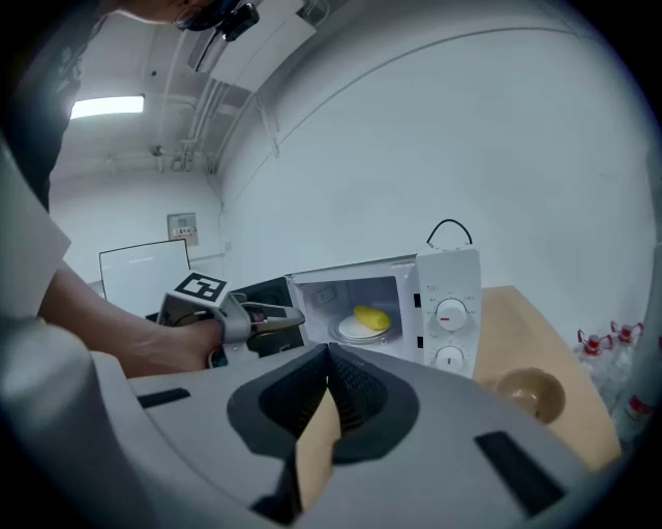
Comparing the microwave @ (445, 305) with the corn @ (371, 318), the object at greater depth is the corn.
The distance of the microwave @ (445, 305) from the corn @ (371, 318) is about 23.5 cm.
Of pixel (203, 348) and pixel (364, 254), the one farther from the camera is pixel (364, 254).
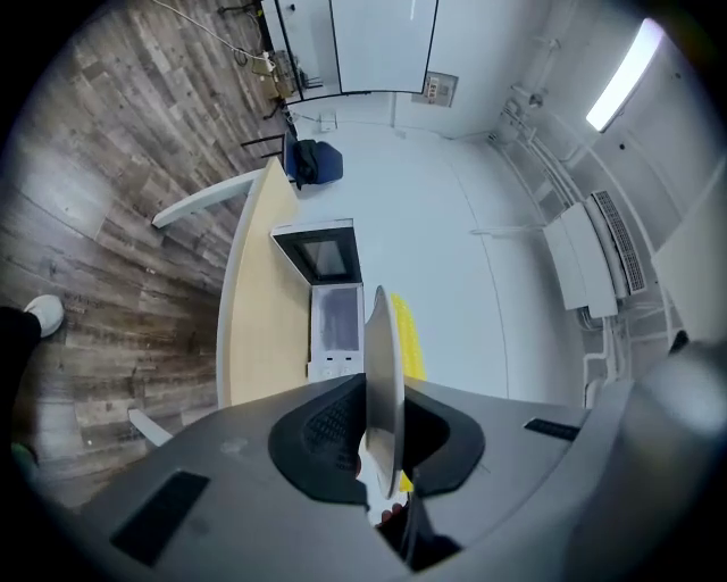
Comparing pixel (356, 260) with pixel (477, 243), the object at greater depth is pixel (477, 243).
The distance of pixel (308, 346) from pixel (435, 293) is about 97.7 cm.
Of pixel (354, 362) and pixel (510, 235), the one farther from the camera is pixel (510, 235).
